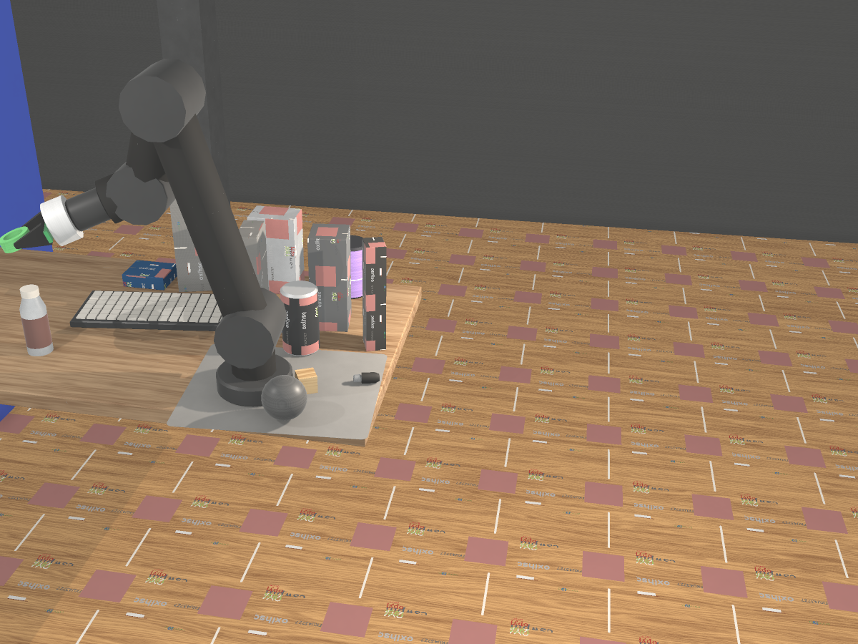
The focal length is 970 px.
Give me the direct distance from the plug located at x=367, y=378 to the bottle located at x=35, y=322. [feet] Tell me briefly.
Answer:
Estimated: 1.9 feet.
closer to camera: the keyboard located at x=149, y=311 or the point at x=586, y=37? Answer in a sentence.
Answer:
The keyboard located at x=149, y=311 is nearer.
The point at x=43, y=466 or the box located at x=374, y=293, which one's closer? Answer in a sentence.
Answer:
That would be the box located at x=374, y=293.
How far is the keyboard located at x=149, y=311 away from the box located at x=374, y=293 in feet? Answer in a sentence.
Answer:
I get 1.5 feet.
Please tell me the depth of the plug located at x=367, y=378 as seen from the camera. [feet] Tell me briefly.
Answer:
Maybe 5.4 feet.
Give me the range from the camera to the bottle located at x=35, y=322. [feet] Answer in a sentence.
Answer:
That's 5.5 feet.
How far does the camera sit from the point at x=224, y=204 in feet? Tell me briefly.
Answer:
Roughly 4.8 feet from the viewpoint.
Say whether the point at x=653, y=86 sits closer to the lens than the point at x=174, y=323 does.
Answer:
no
